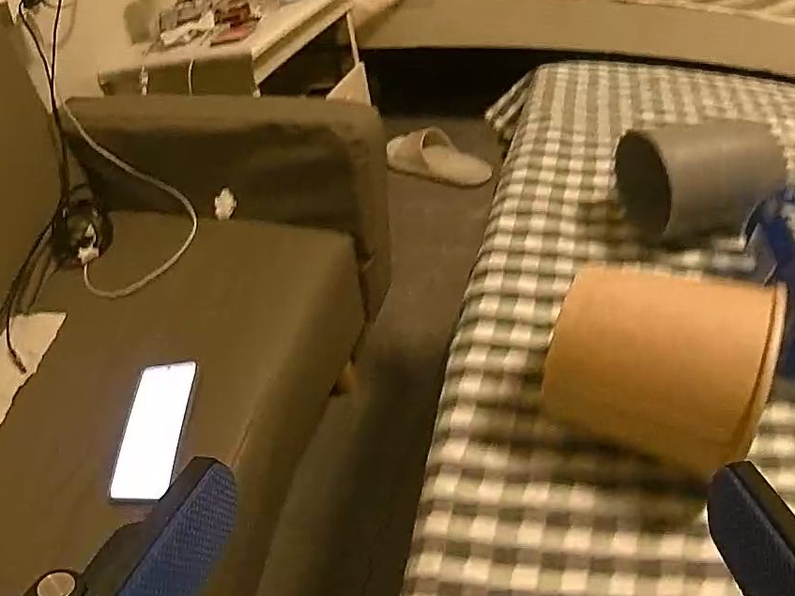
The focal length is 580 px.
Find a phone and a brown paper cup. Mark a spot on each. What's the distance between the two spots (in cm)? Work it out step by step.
Phone: at (165, 389), depth ~ 54.4 cm
Brown paper cup: at (656, 363), depth ~ 20.9 cm
Offset across the image ~ 39.6 cm
Depth offset = 54.4 - 20.9 = 33.5 cm
Straight-line distance = sqrt(offset across the image**2 + depth offset**2) = sqrt(39.6**2 + 33.5**2) = 51.9 cm
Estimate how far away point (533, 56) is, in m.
1.57
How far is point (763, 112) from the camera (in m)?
0.48
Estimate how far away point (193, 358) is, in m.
0.58
